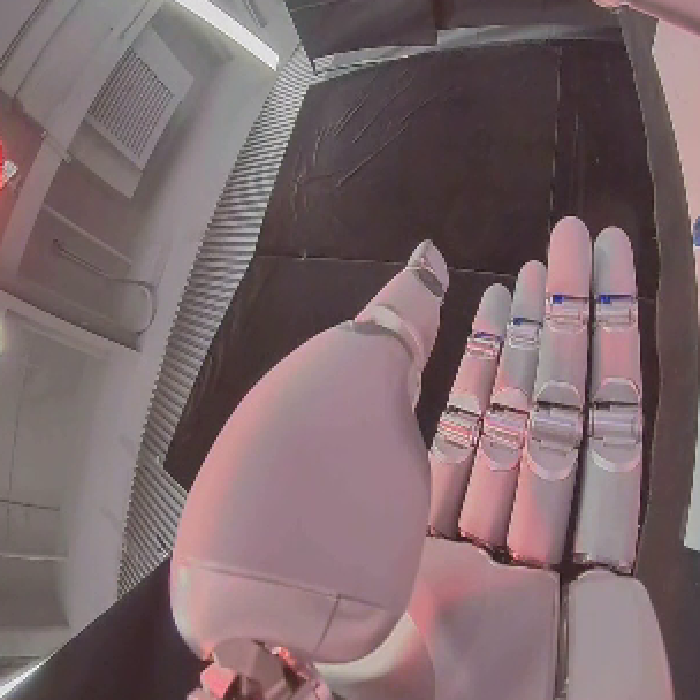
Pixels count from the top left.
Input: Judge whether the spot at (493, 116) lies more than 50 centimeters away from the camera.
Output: yep
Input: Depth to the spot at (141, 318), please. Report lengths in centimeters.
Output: Approximately 162.7 centimeters.
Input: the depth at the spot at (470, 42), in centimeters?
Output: It's about 91.0 centimeters away.
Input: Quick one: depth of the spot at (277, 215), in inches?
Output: It's roughly 47.5 inches from the lens.
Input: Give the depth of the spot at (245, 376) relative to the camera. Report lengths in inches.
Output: 40.7 inches from the camera.
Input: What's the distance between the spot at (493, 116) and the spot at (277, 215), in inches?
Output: About 33.1 inches apart.
